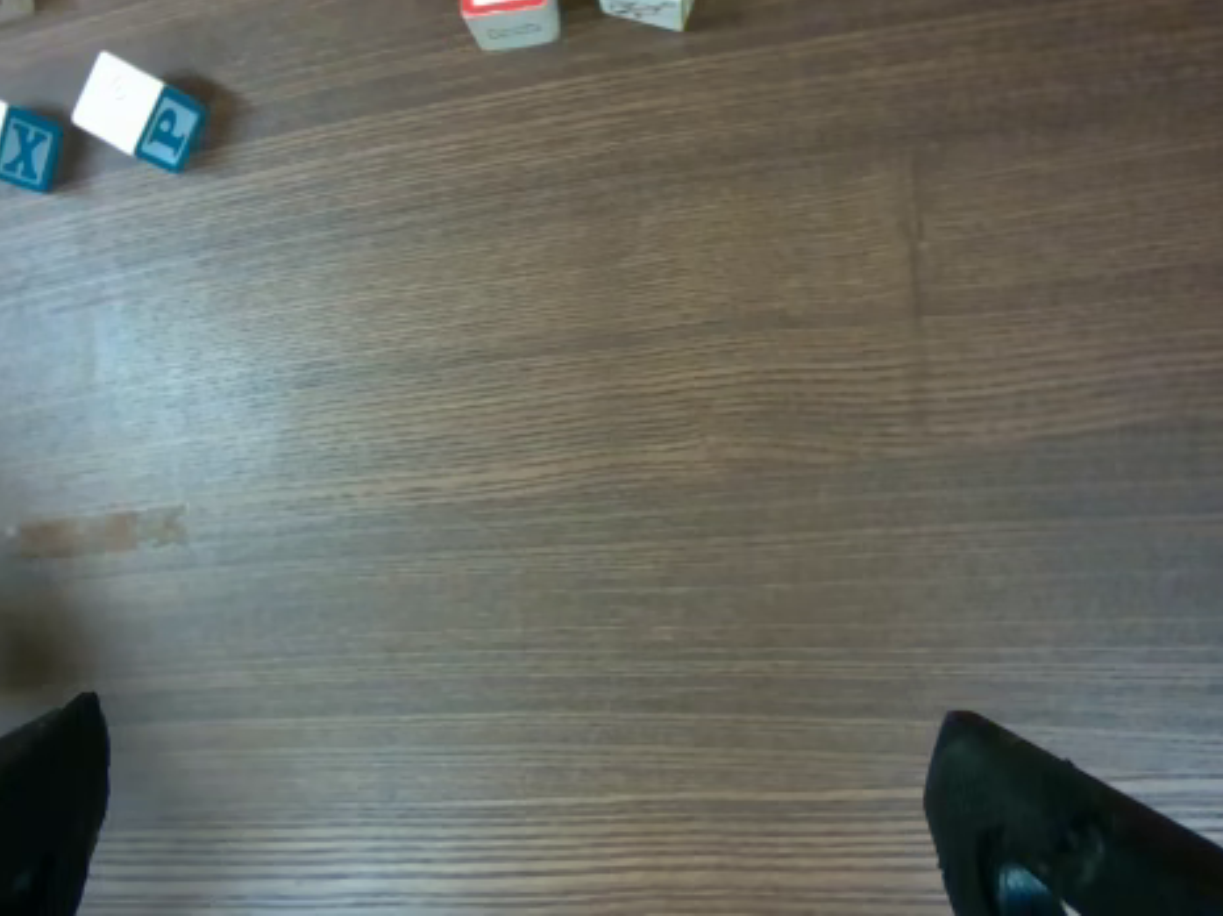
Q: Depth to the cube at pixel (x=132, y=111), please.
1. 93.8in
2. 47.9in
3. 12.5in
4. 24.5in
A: 3.
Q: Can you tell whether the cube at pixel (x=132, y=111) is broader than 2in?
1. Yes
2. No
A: 2.
